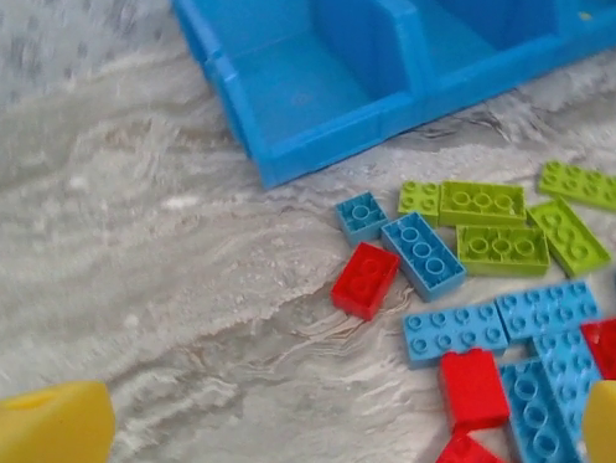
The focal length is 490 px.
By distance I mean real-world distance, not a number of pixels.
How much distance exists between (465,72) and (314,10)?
0.683ft

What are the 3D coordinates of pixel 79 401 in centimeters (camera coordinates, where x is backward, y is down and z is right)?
(-8.7, 2.9, -3.9)

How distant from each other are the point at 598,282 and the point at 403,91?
8.36 inches

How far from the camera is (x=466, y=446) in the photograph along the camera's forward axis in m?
0.271

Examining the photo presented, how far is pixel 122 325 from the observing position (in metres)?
0.375

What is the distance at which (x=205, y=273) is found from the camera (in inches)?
15.40

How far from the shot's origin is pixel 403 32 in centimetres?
37.5

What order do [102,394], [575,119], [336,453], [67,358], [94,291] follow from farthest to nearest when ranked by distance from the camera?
[575,119]
[94,291]
[67,358]
[336,453]
[102,394]

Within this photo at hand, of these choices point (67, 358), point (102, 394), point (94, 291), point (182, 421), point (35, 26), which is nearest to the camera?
point (102, 394)

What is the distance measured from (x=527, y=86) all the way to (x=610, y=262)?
20.7 centimetres

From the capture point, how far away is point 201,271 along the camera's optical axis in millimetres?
393

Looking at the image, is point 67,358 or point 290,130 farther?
point 290,130

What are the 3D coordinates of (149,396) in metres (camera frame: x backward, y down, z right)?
(-0.339, 0.112, -0.108)

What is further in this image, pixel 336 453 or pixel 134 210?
pixel 134 210

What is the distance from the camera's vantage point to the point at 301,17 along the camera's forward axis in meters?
0.545

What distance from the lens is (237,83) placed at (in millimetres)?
356

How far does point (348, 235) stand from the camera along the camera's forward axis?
0.373 meters

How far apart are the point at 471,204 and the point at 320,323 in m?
0.150

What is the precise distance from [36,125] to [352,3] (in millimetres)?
357

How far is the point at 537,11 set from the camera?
427 millimetres

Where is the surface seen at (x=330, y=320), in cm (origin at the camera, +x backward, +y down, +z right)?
(-35.2, 6.4, 1.6)

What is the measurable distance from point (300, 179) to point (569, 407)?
271 mm

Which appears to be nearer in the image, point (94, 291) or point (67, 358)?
point (67, 358)
